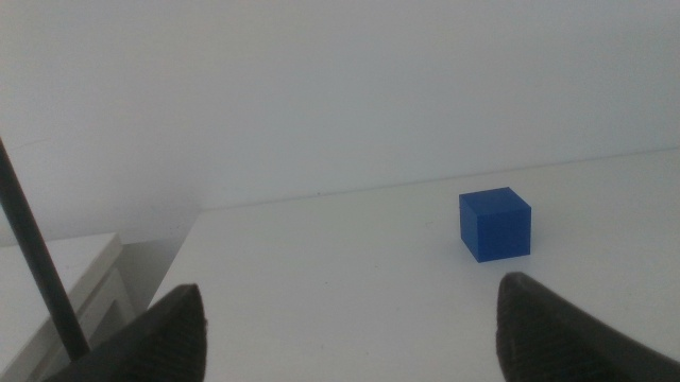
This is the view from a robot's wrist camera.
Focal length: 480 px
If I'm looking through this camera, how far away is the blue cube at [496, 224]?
Approximately 16.7 in
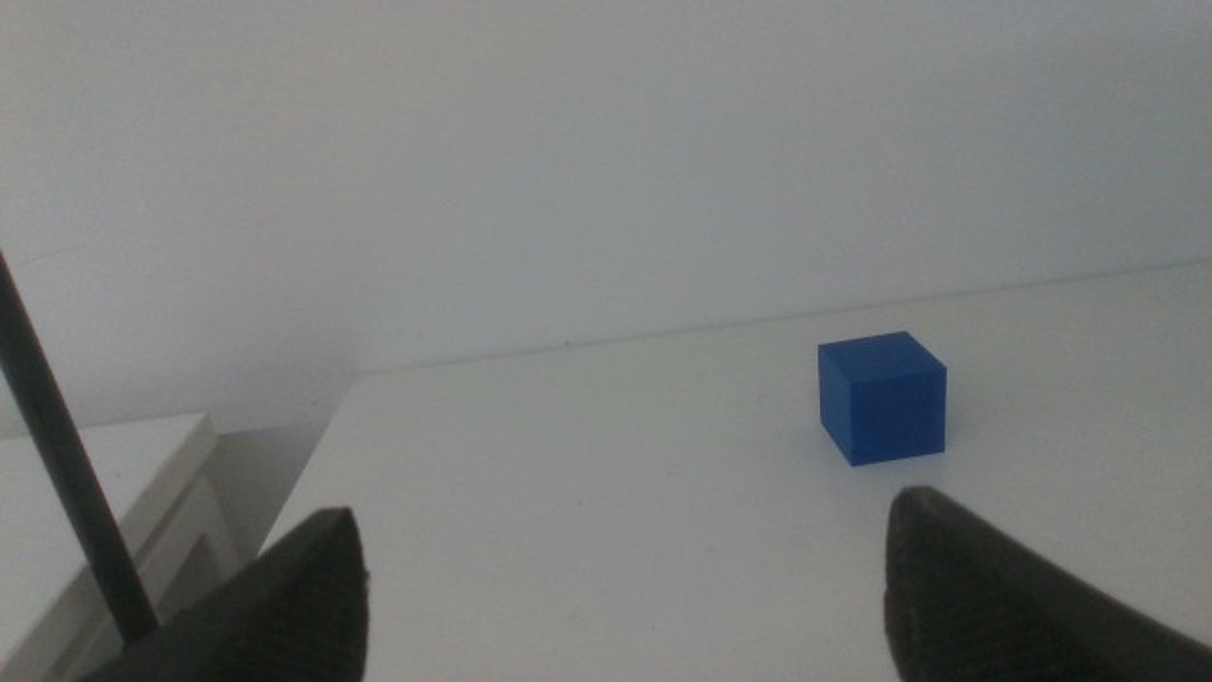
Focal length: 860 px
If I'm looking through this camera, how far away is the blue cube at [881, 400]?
Approximately 16.7 in
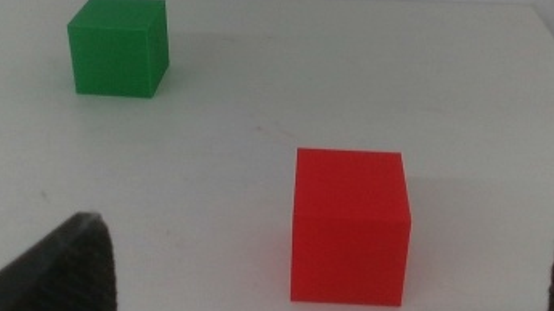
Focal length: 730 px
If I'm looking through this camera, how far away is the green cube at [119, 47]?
Approximately 18.4 in
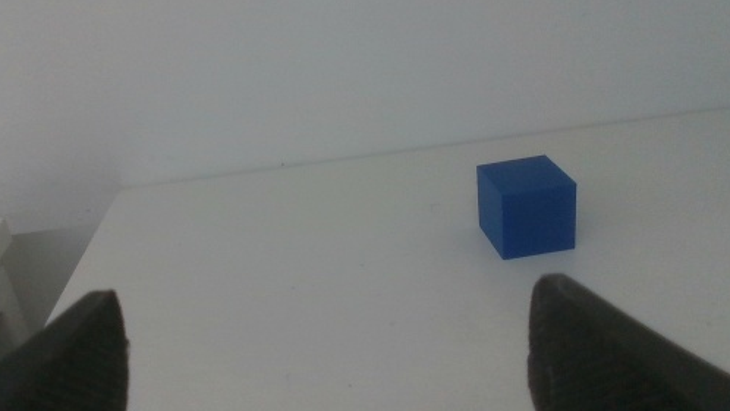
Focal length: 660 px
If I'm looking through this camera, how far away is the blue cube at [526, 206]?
Approximately 16.7 in
